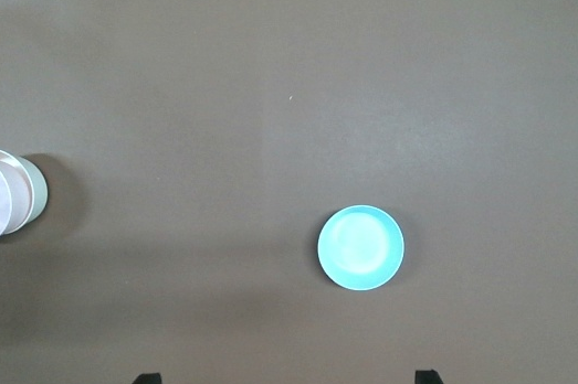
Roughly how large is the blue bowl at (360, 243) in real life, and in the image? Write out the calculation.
True span ≈ 12.2 cm
Edge pixels: (318, 247), (403, 247)
Span in the image = 403 − 318 = 85 px
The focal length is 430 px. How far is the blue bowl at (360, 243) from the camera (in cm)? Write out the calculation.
Distance = focal length × true span / span in the image = 430 × 12.2 / 85 = 61.7 cm
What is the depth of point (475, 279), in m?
0.64
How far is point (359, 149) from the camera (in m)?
0.62
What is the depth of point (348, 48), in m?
0.61
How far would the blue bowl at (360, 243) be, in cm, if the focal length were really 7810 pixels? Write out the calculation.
Distance = focal length × true span / span in the image = 7810 × 12.2 / 85 = 1121.0 cm
